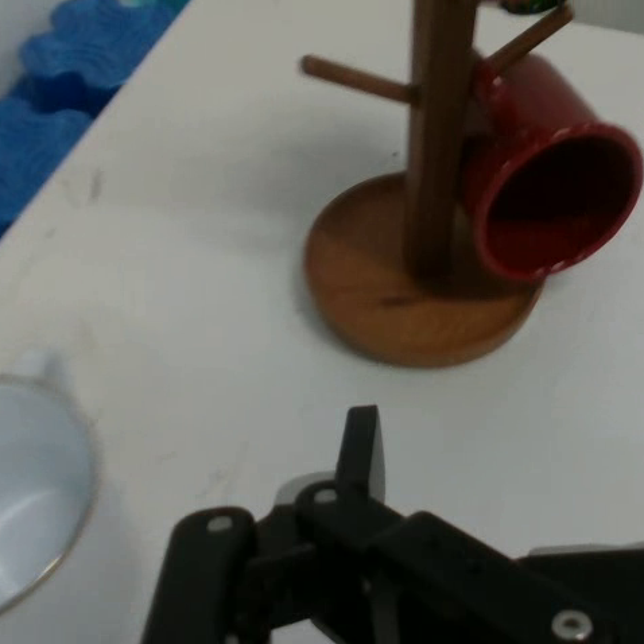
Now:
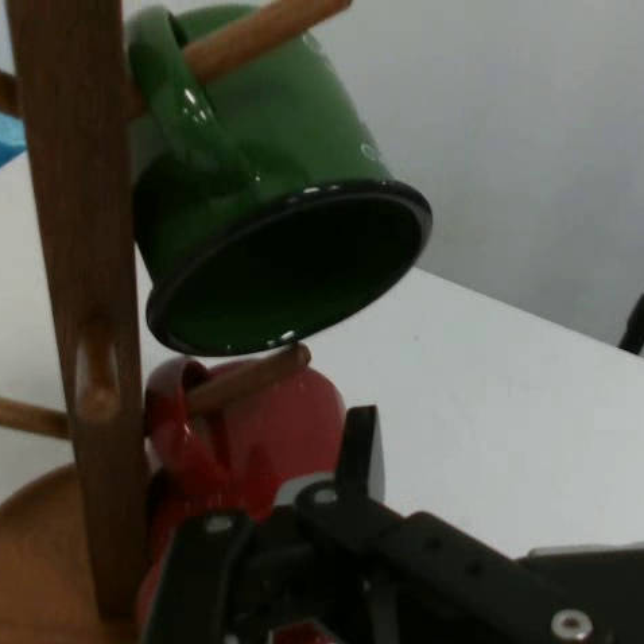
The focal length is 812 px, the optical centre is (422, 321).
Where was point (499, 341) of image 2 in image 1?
[638, 65]
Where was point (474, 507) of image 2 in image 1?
out of view
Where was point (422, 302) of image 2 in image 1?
[565, 45]
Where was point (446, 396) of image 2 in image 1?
[608, 111]
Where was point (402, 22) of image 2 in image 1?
out of view
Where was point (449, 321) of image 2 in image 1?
[592, 56]
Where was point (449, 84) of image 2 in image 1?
out of view
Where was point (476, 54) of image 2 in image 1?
out of view
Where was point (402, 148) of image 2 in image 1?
out of view
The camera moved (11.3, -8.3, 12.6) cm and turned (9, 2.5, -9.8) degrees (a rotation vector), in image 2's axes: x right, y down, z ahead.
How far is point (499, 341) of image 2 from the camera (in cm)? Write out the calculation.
Same point in image 1: (638, 65)
Lens distortion: small
Corrected for the turn = (638, 65) rotated by (-9, -2.5, 9.8) degrees = (622, 236)
Parallax in x = 622 - 499 = 123 px
Pixels from centre = 622 - 422 = 200 px
Depth = (focal length * move right - pixels from centre * move ahead) / parallax = (812 * 11.3 - 200 * 12.6) / 123 = (9175.6 - 2520) / 123 = 6655.6 / 123 = 54.1 cm
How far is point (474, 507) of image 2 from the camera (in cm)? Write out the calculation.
Same point in image 1: out of view, so can't triangulate
Depth ≈ 44.9 cm
